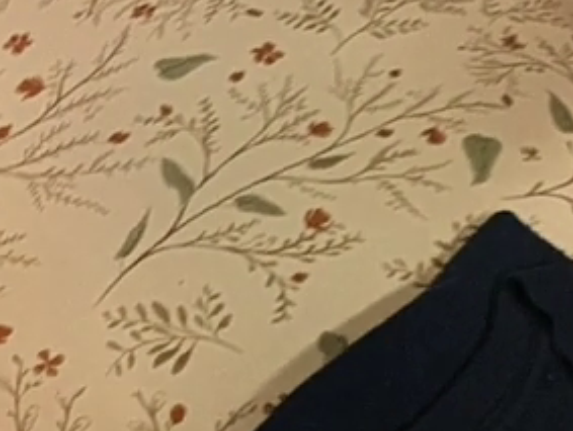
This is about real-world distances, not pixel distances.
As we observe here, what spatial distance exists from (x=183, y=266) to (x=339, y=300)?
66 millimetres

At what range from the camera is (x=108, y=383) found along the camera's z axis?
253 millimetres

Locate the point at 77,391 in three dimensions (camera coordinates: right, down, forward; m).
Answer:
(-0.080, 0.066, 0.250)

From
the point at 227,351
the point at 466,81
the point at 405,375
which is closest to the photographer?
the point at 405,375

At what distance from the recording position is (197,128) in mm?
328

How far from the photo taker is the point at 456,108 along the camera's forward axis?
344 millimetres

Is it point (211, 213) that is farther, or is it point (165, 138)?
point (165, 138)

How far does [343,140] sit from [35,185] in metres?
0.146

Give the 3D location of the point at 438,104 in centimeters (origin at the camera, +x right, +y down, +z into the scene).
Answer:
(7.7, -5.7, 34.4)

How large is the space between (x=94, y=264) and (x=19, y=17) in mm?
182

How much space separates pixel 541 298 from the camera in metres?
0.253

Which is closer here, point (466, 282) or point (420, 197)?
point (466, 282)

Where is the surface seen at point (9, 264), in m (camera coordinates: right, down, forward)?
(-0.119, 0.020, 0.281)

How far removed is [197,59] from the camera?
1.172ft

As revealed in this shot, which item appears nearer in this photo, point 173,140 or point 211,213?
point 211,213

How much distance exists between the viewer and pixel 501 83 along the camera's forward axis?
0.357 metres

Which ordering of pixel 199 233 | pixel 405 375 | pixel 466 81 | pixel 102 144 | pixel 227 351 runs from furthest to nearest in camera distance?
pixel 466 81, pixel 102 144, pixel 199 233, pixel 227 351, pixel 405 375

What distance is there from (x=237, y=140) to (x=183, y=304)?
89mm

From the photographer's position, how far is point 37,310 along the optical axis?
269 millimetres

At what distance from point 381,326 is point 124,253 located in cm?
11.2

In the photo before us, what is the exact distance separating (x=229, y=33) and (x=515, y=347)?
0.227 m

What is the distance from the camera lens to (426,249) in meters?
0.292

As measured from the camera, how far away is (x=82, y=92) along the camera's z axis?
341 mm
